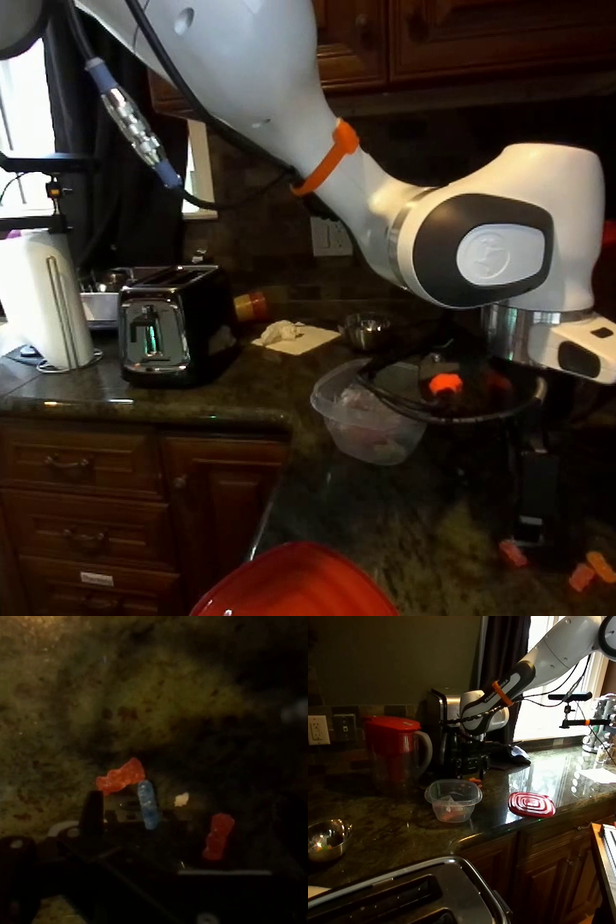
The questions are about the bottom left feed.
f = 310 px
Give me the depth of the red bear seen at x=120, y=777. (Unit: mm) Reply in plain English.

The camera sees the red bear seen at x=120, y=777 at a depth of 181 millimeters.

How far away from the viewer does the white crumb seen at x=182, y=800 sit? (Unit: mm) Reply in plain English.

The white crumb seen at x=182, y=800 is at a depth of 190 millimeters.

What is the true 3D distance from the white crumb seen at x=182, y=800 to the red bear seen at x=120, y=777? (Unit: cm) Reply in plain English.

The distance of the white crumb seen at x=182, y=800 from the red bear seen at x=120, y=777 is about 4.0 centimeters.

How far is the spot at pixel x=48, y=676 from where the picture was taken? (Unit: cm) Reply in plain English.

The spot at pixel x=48, y=676 sits 16.3 centimeters from the camera.

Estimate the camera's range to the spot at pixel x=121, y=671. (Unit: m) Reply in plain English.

The camera is separated from the spot at pixel x=121, y=671 by 0.165 meters.

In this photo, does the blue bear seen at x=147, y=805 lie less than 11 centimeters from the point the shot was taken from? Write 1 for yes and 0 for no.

0

